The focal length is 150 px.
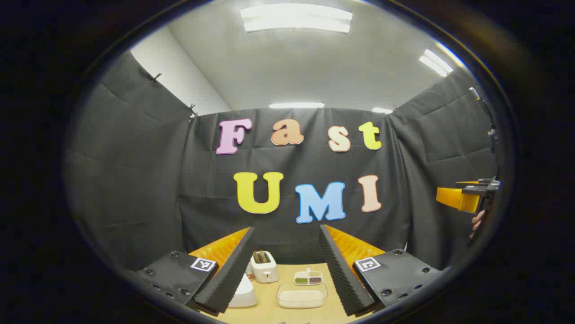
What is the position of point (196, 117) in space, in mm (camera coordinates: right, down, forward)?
(-997, -581, 1282)

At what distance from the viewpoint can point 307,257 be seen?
831mm

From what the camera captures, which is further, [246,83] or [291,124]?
[246,83]

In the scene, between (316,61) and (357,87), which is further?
(357,87)

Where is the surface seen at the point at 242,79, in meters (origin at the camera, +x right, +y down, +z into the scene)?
(-0.963, -2.061, 2.499)

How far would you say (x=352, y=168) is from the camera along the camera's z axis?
0.90 m

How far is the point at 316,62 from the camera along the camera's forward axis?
1.96 m

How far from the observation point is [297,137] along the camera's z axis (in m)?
1.06

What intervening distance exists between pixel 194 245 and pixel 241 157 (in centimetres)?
105.2

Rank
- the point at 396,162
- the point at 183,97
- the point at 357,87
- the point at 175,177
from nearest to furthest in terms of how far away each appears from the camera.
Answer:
1. the point at 396,162
2. the point at 175,177
3. the point at 183,97
4. the point at 357,87

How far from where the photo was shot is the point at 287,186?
0.98 m

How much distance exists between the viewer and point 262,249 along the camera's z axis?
894mm

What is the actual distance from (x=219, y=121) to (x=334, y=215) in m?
1.36

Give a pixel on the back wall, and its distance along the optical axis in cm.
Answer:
(287,216), 92.4 cm

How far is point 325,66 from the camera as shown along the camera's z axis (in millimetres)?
2005

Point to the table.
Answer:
(269,297)

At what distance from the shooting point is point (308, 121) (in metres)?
1.08

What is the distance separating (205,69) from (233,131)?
2.52 meters

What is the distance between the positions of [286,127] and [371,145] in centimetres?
66.5
